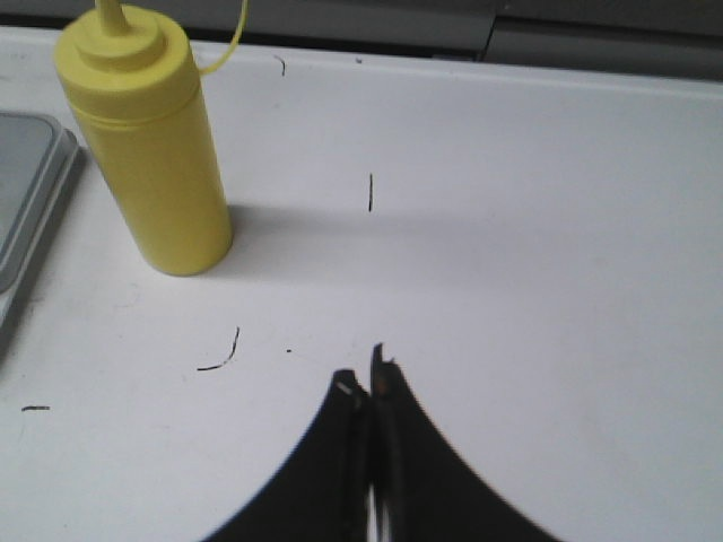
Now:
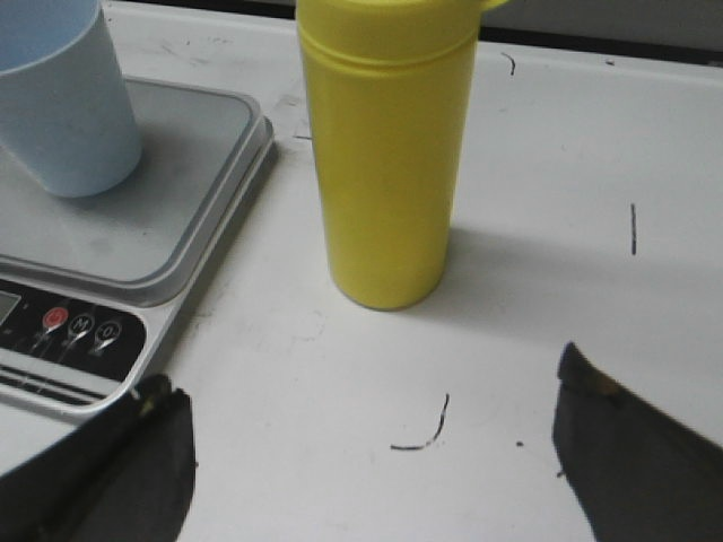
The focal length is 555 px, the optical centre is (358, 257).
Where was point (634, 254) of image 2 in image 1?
[370, 211]
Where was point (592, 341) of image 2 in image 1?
[339, 275]
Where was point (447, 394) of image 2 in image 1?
[238, 327]
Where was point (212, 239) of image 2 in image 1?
[34, 238]
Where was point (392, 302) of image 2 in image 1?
[193, 268]
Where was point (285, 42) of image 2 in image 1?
hidden
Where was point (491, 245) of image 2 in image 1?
[269, 216]
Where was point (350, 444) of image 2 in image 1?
[167, 374]
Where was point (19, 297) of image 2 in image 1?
out of view
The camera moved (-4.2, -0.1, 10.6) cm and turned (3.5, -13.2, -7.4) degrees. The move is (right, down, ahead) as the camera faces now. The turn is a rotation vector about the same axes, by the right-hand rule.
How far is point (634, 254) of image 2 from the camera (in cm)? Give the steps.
Same point in image 1: (370, 211)
Lens distortion: small
With the camera's turn undone = (370, 211) rotated by (-3.5, 13.2, 7.4) degrees = (504, 255)
Disparity in x = 504 − 634 = -130 px
Pixels from centre = 504 − 358 = 146 px
Depth = (focal length × move right − pixels from centre × move ahead) / disparity = (555 × (-4.2) − 146 × 10.6) / (-130) = (-2331 − 1547.6) / (-130) = -3878.6 / (-130) = 29.8 cm
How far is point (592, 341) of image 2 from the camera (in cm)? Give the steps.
Same point in image 1: (339, 275)
Lens distortion: small
With the camera's turn undone = (339, 275) rotated by (-3.5, 13.2, 7.4) degrees = (464, 315)
Disparity in x = 464 − 592 = -128 px
Pixels from centre = 464 − 358 = 106 px
Depth = (focal length × move right − pixels from centre × move ahead) / disparity = (555 × (-4.2) − 106 × 10.6) / (-128) = (-2331 − 1123.6) / (-128) = -3454.6 / (-128) = 27.0 cm
